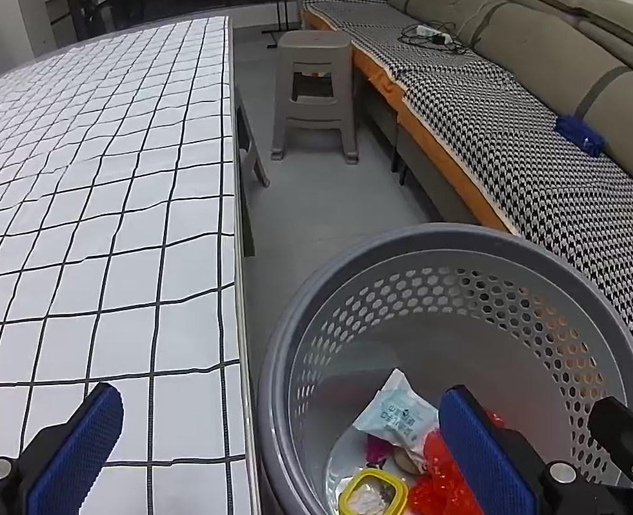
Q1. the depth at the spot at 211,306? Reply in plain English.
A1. The spot at 211,306 lies at roughly 21 cm from the camera.

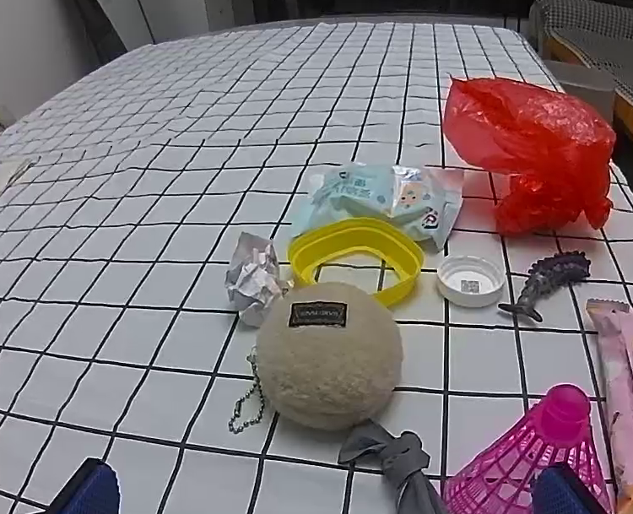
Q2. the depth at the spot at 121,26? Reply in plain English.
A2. The spot at 121,26 lies at roughly 221 cm from the camera.

